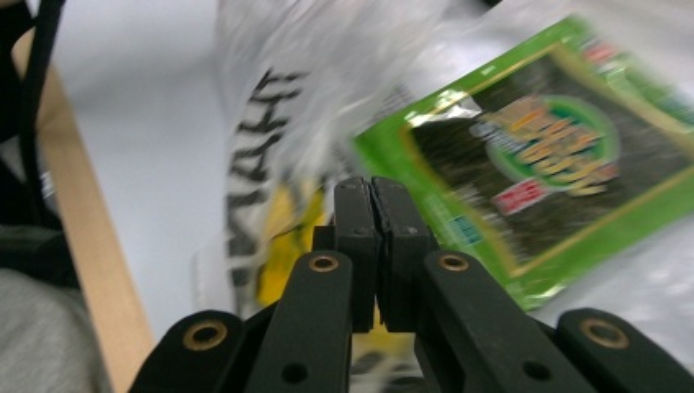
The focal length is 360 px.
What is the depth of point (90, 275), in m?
0.205
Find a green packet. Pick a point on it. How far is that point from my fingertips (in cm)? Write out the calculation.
Where the fingertips would meet: at (374, 216), depth ≈ 11.2 cm
Green packet: at (539, 156), depth ≈ 15.8 cm
Ahead = object depth - fingertip depth = 15.8 - 11.2 = 4.6 cm
Right of the fingertips ≈ 7.7 cm
Down from the fingertips ≈ -2.4 cm
Total distance = sqrt(ahead^2 + right^2 + down^2) = sqrt(4.6^2 + 7.7^2 + (-2.4)^2) = 9.3 cm
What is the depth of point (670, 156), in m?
0.146
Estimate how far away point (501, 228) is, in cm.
14.4
